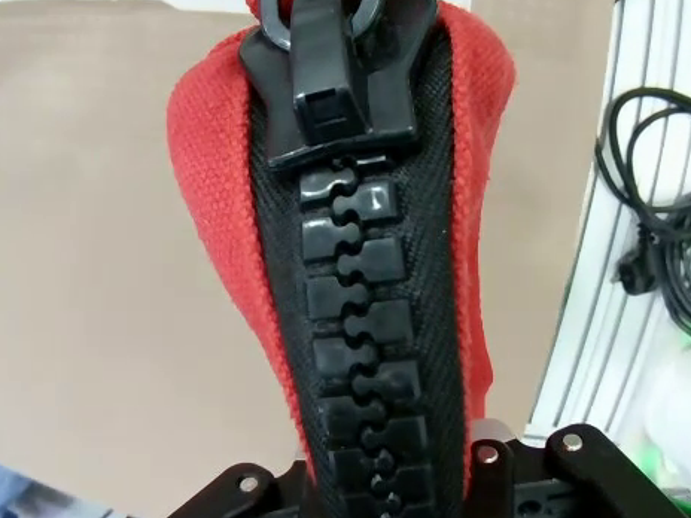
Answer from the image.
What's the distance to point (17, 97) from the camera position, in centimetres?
34.6
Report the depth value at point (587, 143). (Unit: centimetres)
31.1
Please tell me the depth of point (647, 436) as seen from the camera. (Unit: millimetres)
492
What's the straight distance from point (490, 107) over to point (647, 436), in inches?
21.3
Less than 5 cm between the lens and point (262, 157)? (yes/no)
No
